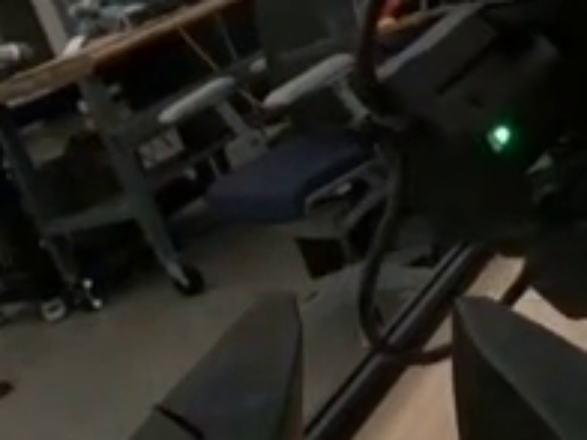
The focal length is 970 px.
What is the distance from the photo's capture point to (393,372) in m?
0.585

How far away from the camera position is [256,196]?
2.533m

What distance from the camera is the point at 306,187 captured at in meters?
2.461

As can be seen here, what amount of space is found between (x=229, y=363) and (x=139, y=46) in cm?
354.5

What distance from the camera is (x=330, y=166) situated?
2470 mm

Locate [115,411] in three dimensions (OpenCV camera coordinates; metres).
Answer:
(-0.531, 0.572, 2.968)

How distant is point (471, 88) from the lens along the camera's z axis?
1.131 feet

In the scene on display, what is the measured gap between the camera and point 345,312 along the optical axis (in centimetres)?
293.1

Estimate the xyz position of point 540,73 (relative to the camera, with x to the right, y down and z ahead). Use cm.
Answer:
(9.0, -5.4, 34.8)

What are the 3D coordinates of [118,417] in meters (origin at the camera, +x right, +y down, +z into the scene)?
(-0.512, 0.579, 2.909)

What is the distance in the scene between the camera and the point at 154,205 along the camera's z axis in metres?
3.694

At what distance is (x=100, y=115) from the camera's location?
11.767 ft

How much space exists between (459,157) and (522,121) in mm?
26

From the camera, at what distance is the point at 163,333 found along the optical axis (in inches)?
135.47
